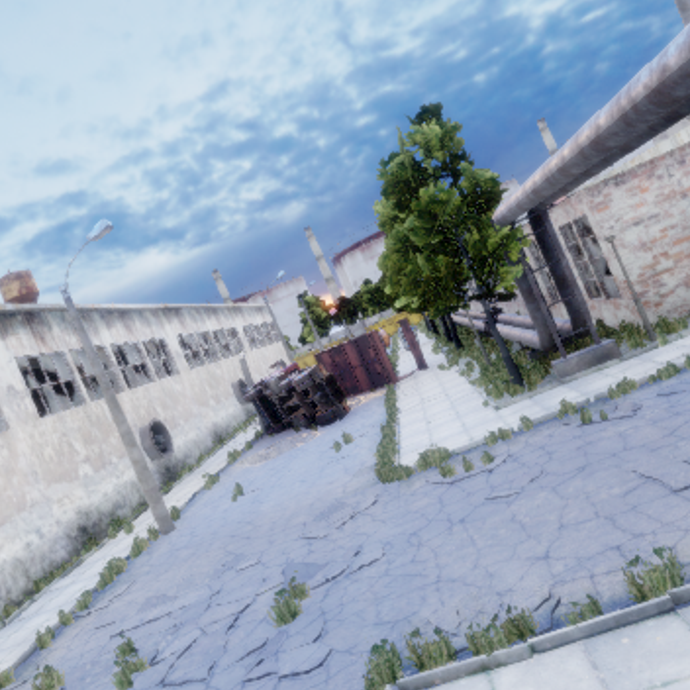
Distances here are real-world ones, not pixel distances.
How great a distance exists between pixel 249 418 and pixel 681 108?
4238cm

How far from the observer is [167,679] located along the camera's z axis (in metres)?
9.66

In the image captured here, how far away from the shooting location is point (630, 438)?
12.1 m

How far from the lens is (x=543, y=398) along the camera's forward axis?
17686mm

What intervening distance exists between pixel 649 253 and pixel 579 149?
12.4 metres

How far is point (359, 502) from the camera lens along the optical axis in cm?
1499

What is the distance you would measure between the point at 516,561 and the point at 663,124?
22.3ft

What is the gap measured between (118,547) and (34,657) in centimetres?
827

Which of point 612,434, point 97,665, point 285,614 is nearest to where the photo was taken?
point 285,614

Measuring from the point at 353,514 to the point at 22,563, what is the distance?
12580 mm

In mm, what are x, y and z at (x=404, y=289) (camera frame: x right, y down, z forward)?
(1775, -1713, 19730)

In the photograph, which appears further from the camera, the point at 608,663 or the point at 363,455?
the point at 363,455

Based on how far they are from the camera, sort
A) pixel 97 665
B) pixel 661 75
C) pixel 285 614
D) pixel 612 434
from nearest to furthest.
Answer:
pixel 661 75
pixel 285 614
pixel 97 665
pixel 612 434

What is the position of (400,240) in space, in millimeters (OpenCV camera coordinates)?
(2780, -5443, 33176)

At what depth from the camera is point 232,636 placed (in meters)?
10.3

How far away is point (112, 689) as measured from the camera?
10097mm

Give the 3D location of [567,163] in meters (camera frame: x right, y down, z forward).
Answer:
(3.69, -3.03, 10.89)

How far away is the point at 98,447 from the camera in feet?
87.9

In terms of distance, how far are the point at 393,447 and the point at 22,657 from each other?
10.4 metres

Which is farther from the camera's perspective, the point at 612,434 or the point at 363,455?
the point at 363,455

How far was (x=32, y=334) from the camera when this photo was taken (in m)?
25.4

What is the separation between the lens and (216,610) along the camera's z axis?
38.2ft

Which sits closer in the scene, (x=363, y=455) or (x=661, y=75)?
(x=661, y=75)
